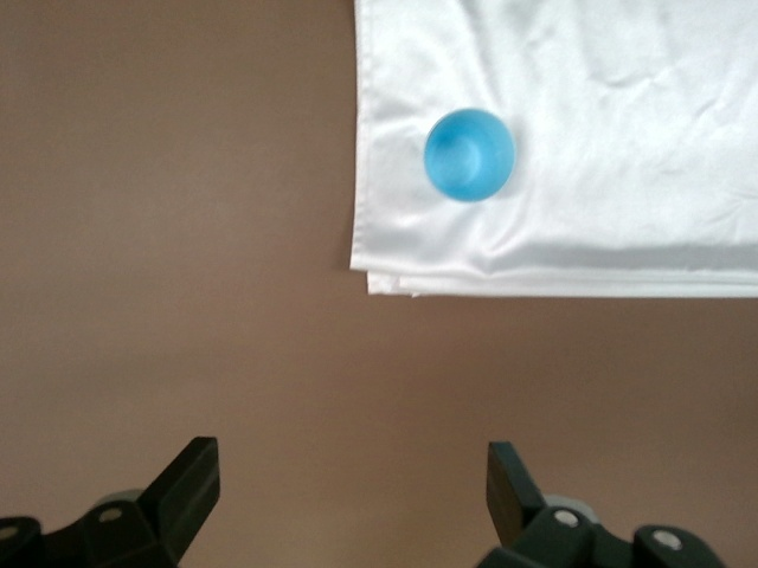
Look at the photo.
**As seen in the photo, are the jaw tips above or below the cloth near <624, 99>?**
The jaw tips appear below the cloth near <624, 99> in the photo.

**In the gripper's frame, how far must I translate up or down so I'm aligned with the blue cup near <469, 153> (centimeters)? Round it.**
You'd move 17 cm up.

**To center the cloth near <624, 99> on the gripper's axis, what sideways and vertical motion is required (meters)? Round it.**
It's 0.25 m right and 0.22 m up.

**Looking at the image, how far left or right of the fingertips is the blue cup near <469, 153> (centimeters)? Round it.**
About 9 cm right, I think.

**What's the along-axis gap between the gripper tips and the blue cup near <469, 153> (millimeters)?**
Something like 282 mm.

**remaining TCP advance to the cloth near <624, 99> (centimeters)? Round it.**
The cloth near <624, 99>: 30 cm.

